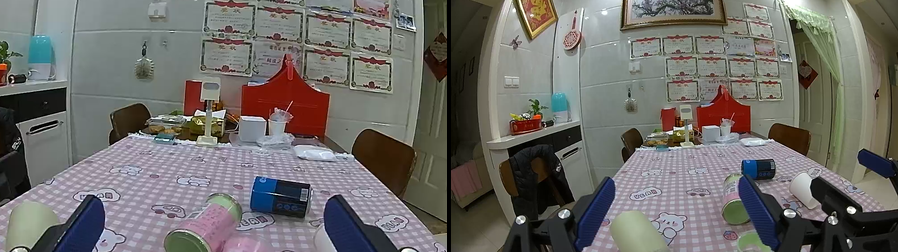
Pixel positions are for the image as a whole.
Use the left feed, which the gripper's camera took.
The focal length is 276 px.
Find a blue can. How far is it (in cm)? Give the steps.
Pixel: (281, 195)
Opposite edges: (277, 215), (283, 179)
Span in the image = sqrt((283 - 277)^2 + (215 - 179)^2) = 36 px
Real span ≈ 6.7 cm
Distance from the camera = focal length * real span / span in the image = 276 * 6.7 / 36 = 51.4 cm
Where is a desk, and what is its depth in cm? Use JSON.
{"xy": [169, 186], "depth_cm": 59.8}
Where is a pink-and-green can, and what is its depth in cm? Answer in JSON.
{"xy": [203, 239], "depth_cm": 31.1}
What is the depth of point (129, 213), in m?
0.459
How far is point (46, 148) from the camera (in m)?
1.373
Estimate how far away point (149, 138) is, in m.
0.972
